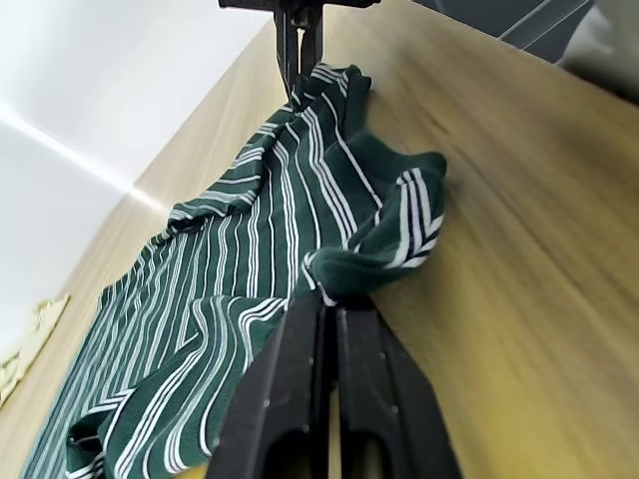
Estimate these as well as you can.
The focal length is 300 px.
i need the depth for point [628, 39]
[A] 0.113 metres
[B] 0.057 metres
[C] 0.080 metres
A
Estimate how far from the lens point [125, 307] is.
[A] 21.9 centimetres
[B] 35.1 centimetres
B
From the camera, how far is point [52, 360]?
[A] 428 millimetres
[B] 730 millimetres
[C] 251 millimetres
A
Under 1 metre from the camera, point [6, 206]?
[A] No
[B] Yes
B
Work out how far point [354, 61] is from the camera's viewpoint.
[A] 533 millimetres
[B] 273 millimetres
B
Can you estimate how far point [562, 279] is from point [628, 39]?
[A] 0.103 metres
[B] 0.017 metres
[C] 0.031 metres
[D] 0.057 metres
A
